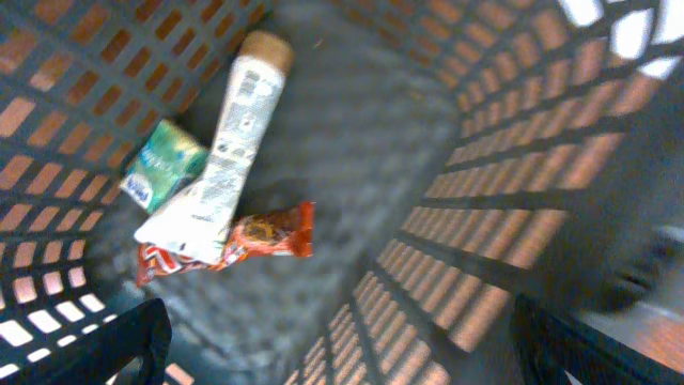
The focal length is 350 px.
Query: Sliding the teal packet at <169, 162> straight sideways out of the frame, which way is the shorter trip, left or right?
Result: Left.
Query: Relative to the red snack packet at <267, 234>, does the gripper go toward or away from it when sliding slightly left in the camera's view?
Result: Toward.
